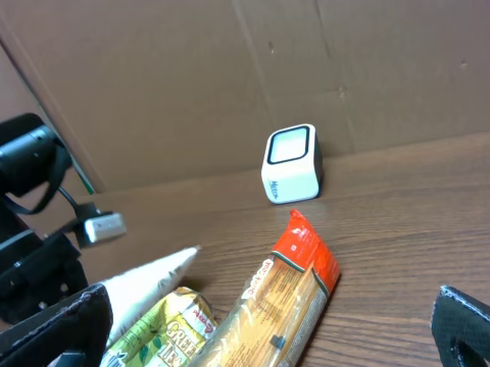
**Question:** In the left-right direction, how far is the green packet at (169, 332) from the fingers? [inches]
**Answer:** left by 3.8 inches

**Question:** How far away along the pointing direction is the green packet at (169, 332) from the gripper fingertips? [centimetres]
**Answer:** 15.4 centimetres

